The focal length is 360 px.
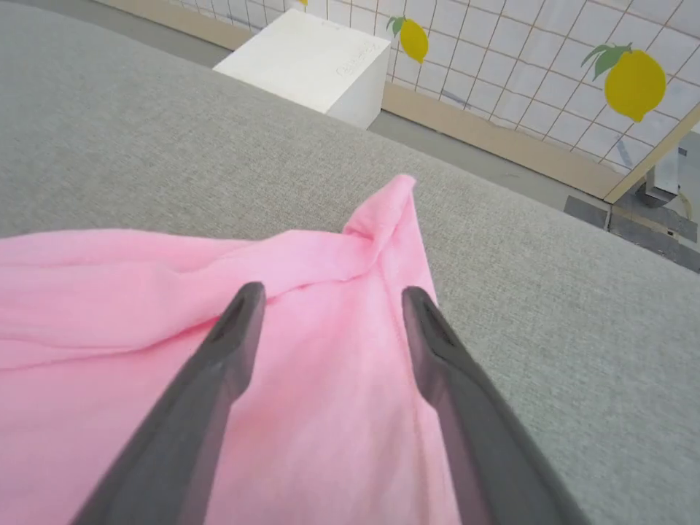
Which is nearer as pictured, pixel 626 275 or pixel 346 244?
pixel 346 244

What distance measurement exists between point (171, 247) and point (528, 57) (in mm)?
615

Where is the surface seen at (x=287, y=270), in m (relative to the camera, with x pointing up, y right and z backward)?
(-0.003, -0.025, -0.141)

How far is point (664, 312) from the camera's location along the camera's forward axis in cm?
17.1

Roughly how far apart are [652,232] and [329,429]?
2.574 ft

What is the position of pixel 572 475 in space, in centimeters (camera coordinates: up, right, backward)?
(-7.3, 7.6, -12.7)

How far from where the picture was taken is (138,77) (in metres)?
0.224

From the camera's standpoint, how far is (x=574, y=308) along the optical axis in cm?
16.5

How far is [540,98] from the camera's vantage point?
59.4cm

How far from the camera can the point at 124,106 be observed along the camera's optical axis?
20.5 cm

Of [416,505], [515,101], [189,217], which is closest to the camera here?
[416,505]

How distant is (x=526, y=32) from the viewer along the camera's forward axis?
53.4 centimetres

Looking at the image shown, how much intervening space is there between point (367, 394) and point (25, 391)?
0.384 feet

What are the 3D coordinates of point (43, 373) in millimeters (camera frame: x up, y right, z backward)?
(-39, -107, -116)

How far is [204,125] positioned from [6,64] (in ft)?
0.539

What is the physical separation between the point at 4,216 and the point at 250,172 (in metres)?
0.120

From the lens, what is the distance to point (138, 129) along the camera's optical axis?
195mm

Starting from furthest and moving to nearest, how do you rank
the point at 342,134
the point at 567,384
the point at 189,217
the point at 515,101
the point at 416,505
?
1. the point at 515,101
2. the point at 342,134
3. the point at 189,217
4. the point at 567,384
5. the point at 416,505

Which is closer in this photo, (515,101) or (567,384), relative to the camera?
(567,384)

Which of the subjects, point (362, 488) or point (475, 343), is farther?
point (475, 343)

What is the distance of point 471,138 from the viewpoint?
2.346ft

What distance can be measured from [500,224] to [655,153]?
0.569m

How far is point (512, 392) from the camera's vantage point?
14.0cm
